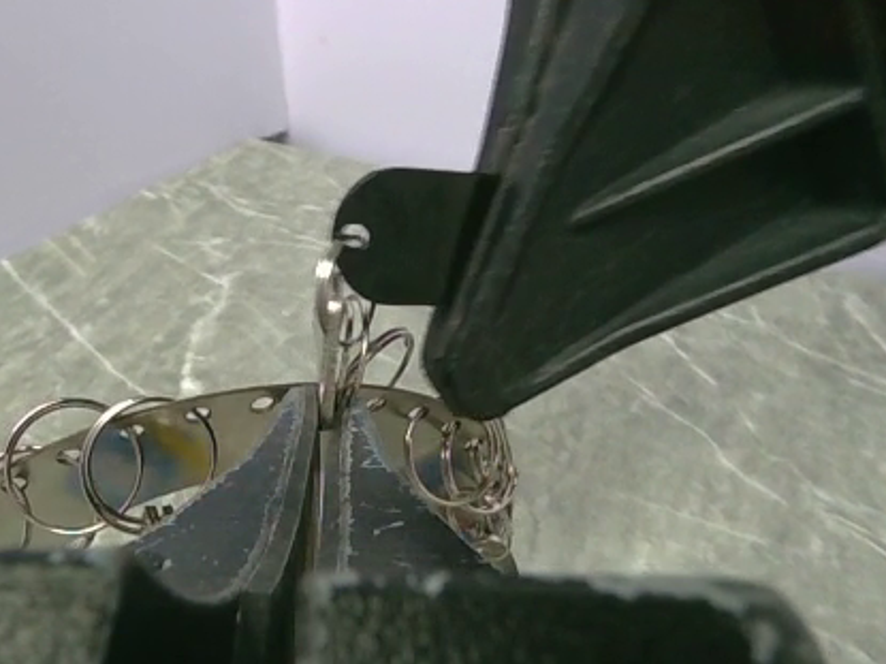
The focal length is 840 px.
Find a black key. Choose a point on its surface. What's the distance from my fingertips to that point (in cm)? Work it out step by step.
Where the fingertips would meet: at (331, 414), depth ≈ 14.9 cm
Black key: at (400, 235), depth ≈ 13.6 cm
Ahead = object depth - fingertip depth = 13.6 - 14.9 = -1.3 cm
Right of the fingertips ≈ 1.2 cm
Down from the fingertips ≈ -3.1 cm
Total distance = √(ahead² + right² + down²) = √((-1.3)² + 1.2² + (-3.1)²) = 3.6 cm
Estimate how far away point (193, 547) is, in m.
0.081
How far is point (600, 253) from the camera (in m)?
0.136
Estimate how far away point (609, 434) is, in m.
0.498
